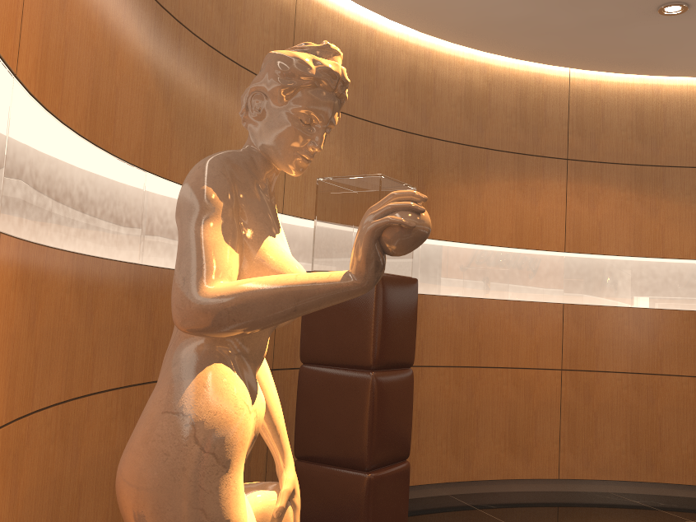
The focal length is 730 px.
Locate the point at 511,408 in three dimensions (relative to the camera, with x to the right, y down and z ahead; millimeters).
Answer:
(1241, 1120, 5551)

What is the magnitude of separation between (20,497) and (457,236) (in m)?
3.78

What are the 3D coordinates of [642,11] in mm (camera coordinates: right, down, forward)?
(1896, -1599, 4618)

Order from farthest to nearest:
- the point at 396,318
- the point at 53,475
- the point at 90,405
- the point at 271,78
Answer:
the point at 396,318 > the point at 90,405 > the point at 53,475 > the point at 271,78

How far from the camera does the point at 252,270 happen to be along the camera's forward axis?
1.31 m

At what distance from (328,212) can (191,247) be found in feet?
8.63

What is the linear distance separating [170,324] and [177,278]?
7.51 feet

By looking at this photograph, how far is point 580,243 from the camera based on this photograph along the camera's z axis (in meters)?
5.76

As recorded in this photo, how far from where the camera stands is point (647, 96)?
5.88 meters

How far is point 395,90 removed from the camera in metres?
5.15

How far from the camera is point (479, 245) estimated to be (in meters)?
5.52

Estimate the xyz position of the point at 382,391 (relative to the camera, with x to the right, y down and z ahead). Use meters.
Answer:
(0.17, 0.65, 3.65)

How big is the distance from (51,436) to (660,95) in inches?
208

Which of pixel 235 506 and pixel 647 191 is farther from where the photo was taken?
pixel 647 191

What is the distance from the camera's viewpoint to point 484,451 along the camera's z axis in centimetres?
546

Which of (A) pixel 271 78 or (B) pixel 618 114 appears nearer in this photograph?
(A) pixel 271 78

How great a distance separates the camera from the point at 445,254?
5.38 meters

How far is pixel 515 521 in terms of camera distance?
4758mm

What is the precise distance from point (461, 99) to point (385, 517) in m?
3.17

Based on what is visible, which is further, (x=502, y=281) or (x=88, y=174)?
(x=502, y=281)

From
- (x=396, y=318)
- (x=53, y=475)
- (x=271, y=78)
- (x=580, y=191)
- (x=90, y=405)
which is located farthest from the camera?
(x=580, y=191)

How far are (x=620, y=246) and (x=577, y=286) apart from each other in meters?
0.49

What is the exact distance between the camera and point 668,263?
228 inches
